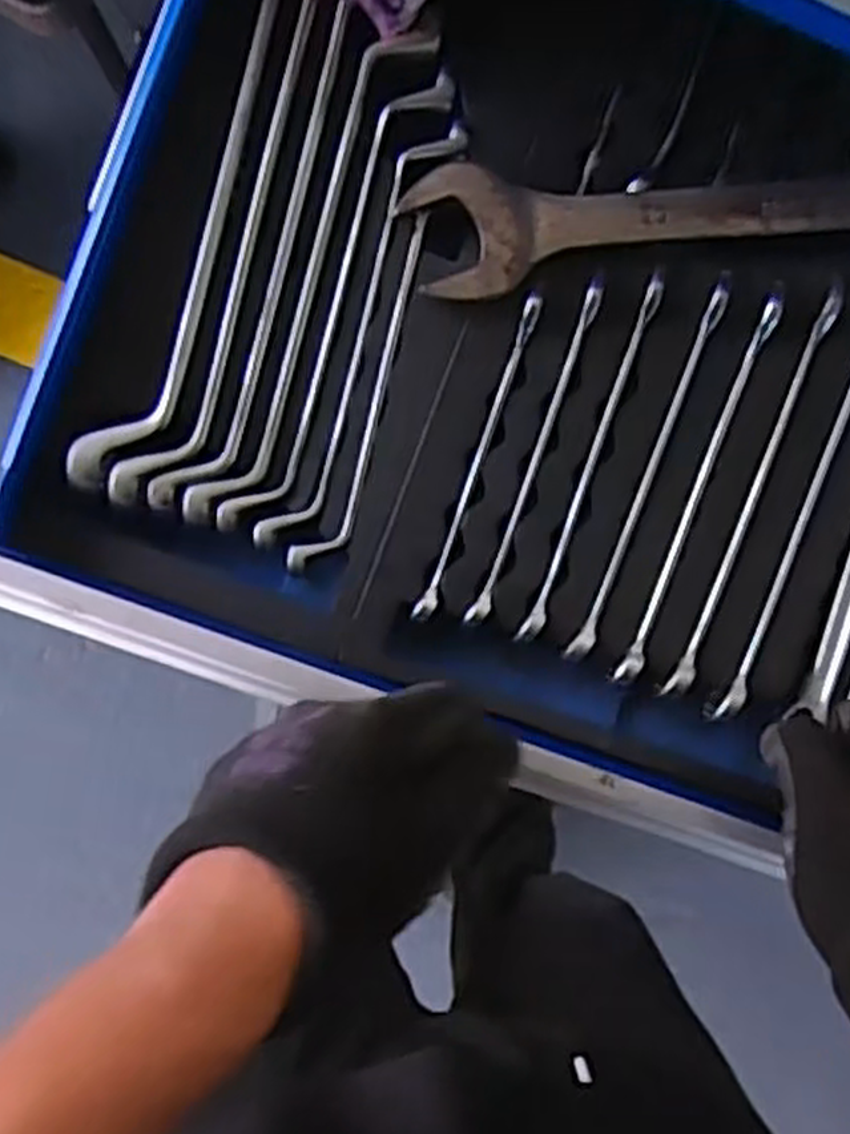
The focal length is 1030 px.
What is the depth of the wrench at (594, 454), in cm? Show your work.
Edges: (661, 279), (527, 639)
Physical span across the line of sight ≈ 16.9 cm
Span in pixels = √((661 - 527)² + (639 - 279)²) = 384 px
Distance from the camera = focal length · physical span / span in pixels = 1030 · 16.9 / 384 = 45.3 cm
